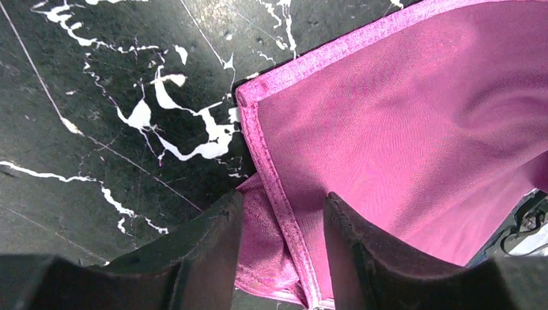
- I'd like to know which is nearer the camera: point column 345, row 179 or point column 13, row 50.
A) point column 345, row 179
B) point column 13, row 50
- B
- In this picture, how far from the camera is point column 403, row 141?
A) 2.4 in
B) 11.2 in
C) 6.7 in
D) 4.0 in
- C
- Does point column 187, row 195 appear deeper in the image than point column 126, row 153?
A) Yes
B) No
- A
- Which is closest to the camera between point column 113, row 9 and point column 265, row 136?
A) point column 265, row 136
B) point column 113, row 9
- B
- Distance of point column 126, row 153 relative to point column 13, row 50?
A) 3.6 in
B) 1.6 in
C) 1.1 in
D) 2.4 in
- B
